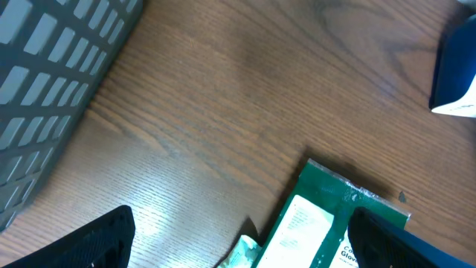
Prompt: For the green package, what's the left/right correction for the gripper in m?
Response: right 0.079 metres

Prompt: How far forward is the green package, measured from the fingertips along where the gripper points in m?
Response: ~0.122 metres

